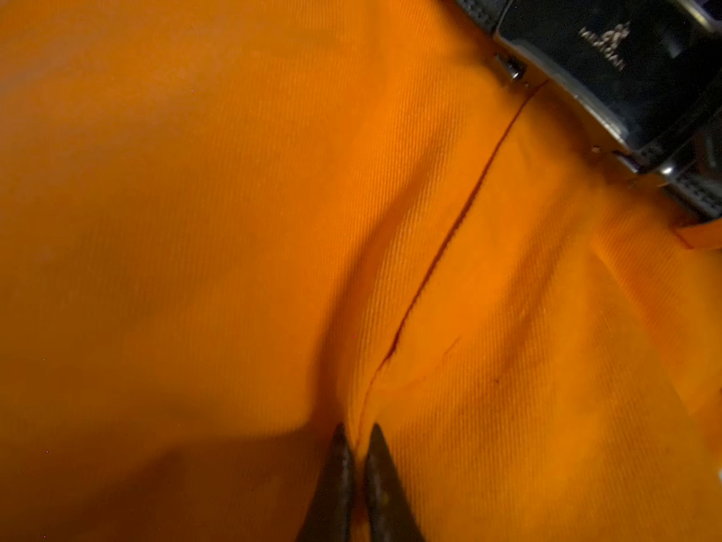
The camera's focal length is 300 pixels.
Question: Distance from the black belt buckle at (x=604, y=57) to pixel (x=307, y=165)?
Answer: 102 mm

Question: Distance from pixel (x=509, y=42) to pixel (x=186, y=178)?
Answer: 116 mm

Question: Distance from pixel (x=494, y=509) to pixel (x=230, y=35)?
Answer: 163 mm

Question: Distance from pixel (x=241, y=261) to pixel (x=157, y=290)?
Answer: 26 mm

